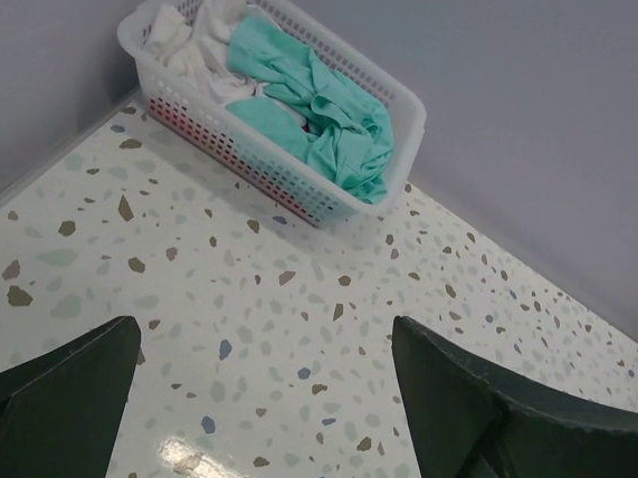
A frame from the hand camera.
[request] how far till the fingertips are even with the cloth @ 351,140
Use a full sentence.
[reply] In the gripper's forward direction, the gap from the tips to the cloth @ 351,140 measures 36.5 cm.
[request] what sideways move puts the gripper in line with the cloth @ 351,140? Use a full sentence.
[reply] Centering the tool tip on the cloth @ 351,140 calls for a sideways translation of 8.6 cm to the right.
